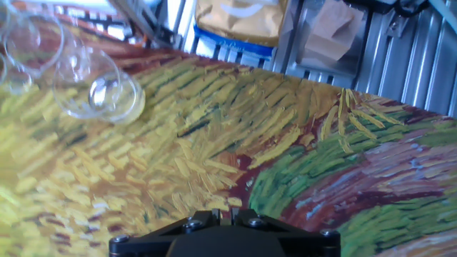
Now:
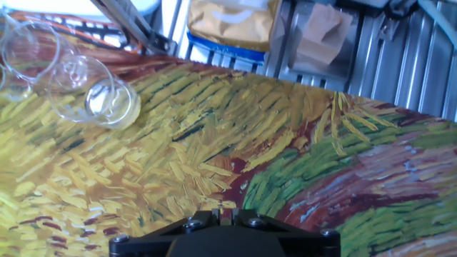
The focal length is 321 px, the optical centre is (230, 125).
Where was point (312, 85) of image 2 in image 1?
[319, 81]
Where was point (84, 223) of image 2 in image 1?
[88, 219]
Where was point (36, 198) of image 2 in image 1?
[38, 194]
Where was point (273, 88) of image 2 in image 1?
[280, 83]
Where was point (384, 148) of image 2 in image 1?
[391, 146]
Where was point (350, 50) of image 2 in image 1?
[359, 46]
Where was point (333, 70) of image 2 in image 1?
[341, 66]
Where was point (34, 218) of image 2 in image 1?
[37, 214]
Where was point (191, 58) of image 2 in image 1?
[197, 52]
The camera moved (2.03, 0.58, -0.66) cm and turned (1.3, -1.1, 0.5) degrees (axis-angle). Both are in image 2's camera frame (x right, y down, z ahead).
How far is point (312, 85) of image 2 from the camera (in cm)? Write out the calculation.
Match in image 1: (319, 81)
Lens distortion: small
With the camera's turn undone = (319, 81) rotated by (-1.3, 1.1, -0.5) degrees = (325, 87)
Disparity in x = 325 − 312 = 13 px
Pixels from centre = 325 − 230 = 95 px
Depth = (focal length × move right − pixels from centre × move ahead) / disparity = (321 × 2.03 − 95 × (-0.66)) / 13 = (651.63 − (-62.7)) / 13 = 714.33 / 13 = 54.9 cm
